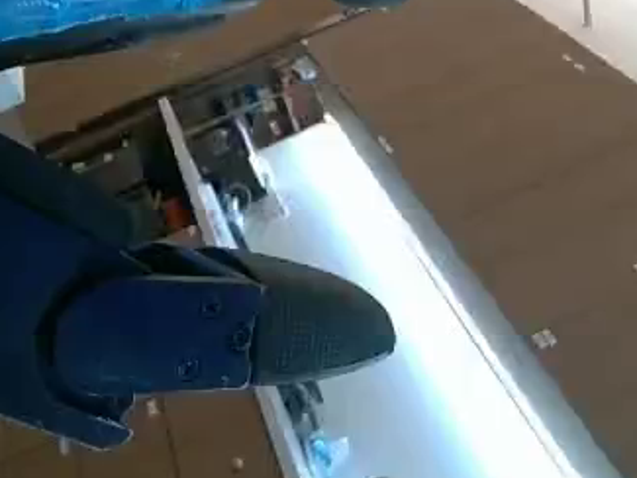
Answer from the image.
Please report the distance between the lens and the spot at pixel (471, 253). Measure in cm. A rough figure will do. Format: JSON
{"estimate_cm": 255}
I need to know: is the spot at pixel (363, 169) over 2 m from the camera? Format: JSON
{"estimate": true}
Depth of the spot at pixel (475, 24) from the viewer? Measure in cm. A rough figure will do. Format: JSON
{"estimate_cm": 344}
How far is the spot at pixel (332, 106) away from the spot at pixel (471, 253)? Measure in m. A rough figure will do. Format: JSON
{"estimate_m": 1.10}
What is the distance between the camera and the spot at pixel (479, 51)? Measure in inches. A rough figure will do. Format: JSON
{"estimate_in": 129}
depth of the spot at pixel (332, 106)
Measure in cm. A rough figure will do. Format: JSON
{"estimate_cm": 334}
